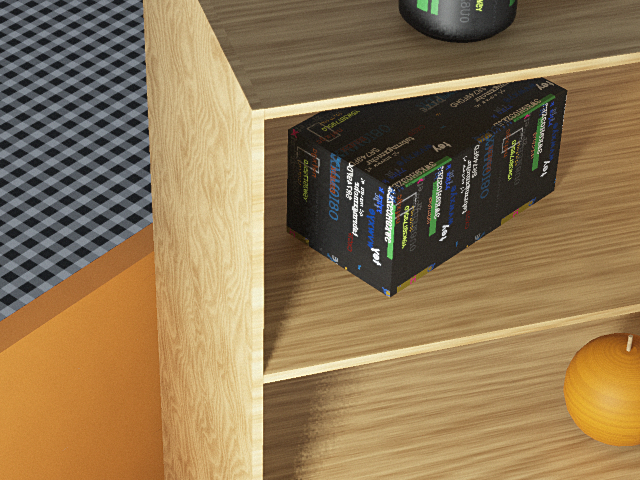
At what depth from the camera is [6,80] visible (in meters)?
2.843

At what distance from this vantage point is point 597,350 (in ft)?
3.232

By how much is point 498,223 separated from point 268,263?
0.405ft

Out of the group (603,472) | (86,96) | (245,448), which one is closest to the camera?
(245,448)

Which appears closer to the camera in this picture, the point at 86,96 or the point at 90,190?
the point at 90,190

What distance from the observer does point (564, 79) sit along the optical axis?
103.3cm

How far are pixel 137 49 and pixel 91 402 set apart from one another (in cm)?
191.3

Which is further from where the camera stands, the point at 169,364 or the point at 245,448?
the point at 169,364

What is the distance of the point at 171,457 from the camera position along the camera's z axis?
111.7cm

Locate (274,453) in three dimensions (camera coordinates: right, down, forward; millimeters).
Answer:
(-26, 121, 995)

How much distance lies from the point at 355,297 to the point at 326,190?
5.5 centimetres

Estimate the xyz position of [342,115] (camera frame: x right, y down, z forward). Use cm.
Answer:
(1.1, -6.2, 88.0)

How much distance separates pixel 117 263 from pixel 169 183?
10.5 cm

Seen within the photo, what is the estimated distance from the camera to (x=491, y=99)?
0.894m

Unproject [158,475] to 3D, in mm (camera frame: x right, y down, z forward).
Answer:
(-107, 156, 1163)

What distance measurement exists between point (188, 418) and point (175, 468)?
0.093m

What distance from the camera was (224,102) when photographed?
781 millimetres

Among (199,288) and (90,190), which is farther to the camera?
(90,190)

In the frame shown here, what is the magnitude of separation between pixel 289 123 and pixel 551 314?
208mm

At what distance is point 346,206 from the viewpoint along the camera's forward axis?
0.863 meters

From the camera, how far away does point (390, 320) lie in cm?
85.8

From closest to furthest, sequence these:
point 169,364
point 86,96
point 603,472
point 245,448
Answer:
point 245,448 → point 603,472 → point 169,364 → point 86,96

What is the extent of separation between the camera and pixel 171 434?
1.100 meters
